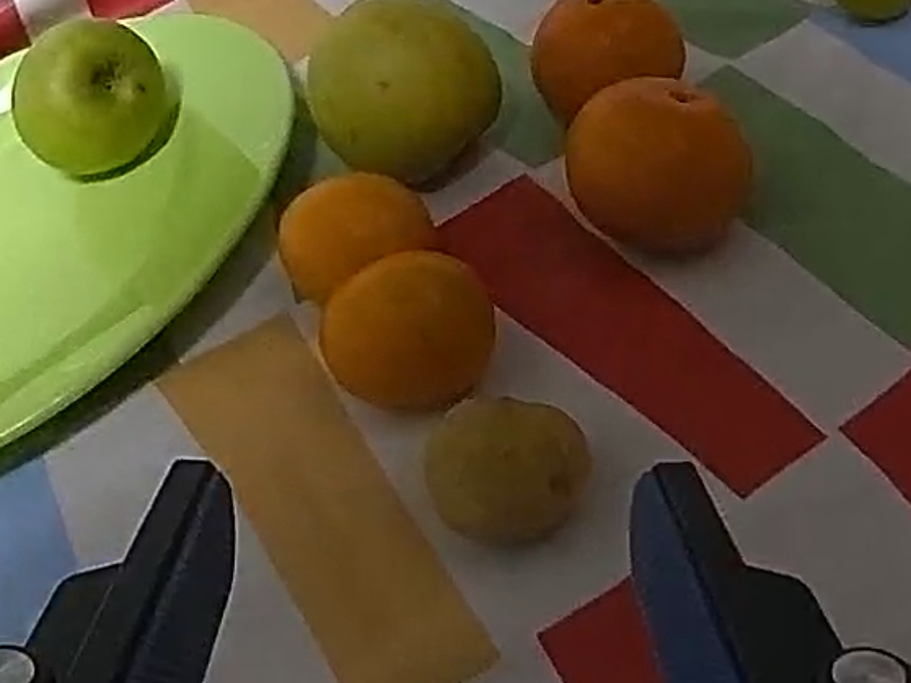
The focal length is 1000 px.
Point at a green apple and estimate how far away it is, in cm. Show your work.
Pixel: (93, 96)
Endpoints: (36, 156), (148, 45)
Span in pixels = sqrt((148 - 36)^2 + (156 - 45)^2) = 158 px
Real span ≈ 4.9 cm
Depth = focal length * real span / span in pixels = 1000 * 4.9 / 158 = 31.0 cm
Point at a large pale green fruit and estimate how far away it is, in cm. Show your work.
Pixel: (406, 87)
Endpoints: (331, 153), (472, 21)
Span in pixels = sqrt((472 - 331)^2 + (153 - 21)^2) = 193 px
Real span ≈ 4.9 cm
Depth = focal length * real span / span in pixels = 1000 * 4.9 / 193 = 25.4 cm
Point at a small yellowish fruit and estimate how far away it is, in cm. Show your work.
Pixel: (507, 467)
Endpoints: (421, 472), (594, 472)
Span in pixels = 594 - 421 = 173 px
Real span ≈ 3.0 cm
Depth = focal length * real span / span in pixels = 1000 * 3.0 / 173 = 17.3 cm
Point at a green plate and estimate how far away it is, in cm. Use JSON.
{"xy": [52, 330], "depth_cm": 25.8}
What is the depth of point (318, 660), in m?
0.168
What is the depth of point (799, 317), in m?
0.197
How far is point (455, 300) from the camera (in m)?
0.199
